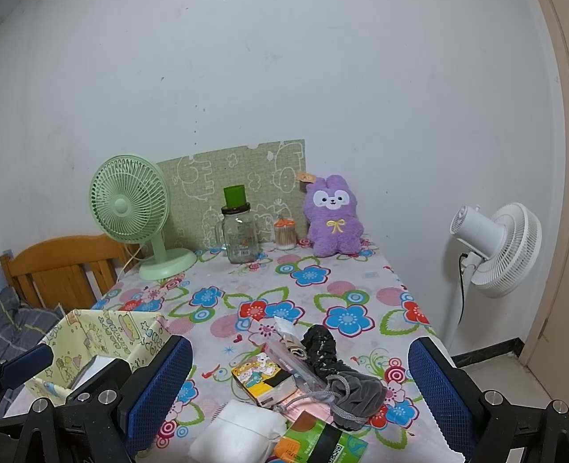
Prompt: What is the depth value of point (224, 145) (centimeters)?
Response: Around 73.2 cm.

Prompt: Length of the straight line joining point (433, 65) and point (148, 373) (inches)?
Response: Around 36.6 in.

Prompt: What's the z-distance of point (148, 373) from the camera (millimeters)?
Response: Around 78 mm.

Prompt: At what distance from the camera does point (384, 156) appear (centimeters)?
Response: Around 72.7 cm.

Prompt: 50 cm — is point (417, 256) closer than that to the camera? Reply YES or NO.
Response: NO.

